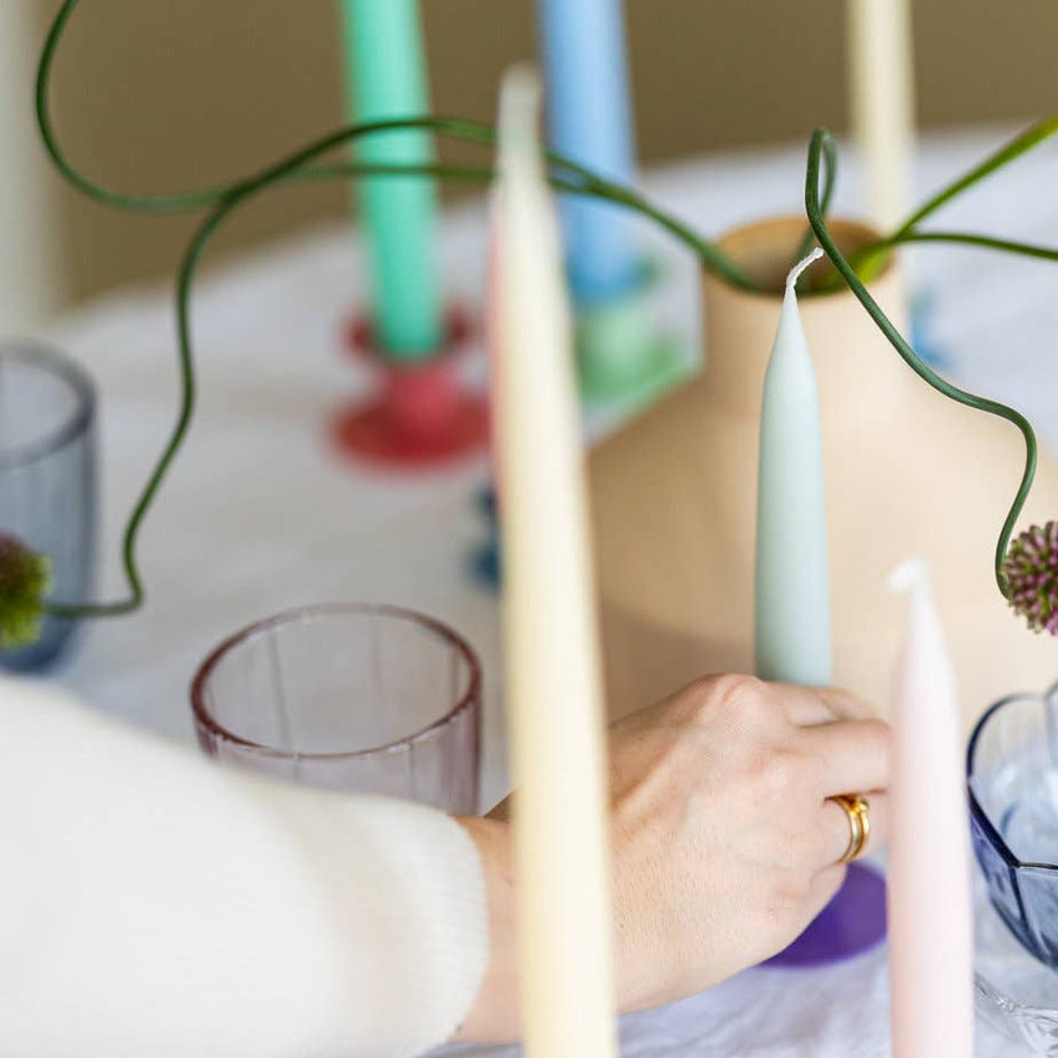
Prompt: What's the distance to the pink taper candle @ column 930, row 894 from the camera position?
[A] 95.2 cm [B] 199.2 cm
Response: A

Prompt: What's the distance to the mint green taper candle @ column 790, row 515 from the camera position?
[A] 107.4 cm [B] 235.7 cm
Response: A

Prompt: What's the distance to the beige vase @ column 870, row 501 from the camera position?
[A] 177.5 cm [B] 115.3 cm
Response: B

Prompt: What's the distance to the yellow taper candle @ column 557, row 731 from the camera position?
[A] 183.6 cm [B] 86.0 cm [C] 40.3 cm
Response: B

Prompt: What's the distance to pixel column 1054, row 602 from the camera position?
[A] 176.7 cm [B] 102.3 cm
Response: B

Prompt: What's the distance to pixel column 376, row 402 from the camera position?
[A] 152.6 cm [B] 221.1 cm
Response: A

